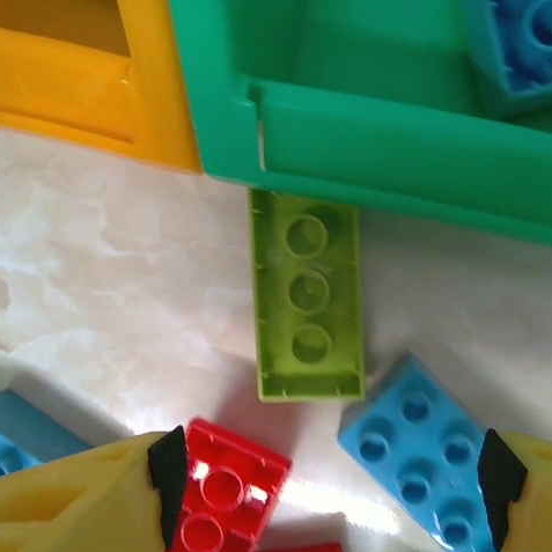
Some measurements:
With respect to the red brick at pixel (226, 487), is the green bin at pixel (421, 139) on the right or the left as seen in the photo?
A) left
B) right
B) right
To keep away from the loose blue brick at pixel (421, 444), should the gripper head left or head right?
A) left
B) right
A) left
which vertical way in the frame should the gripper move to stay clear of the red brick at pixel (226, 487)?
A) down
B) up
B) up
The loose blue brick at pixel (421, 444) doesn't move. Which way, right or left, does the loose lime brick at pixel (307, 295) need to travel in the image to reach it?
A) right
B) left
A) right
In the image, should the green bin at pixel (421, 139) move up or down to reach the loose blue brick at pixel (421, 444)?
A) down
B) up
A) down
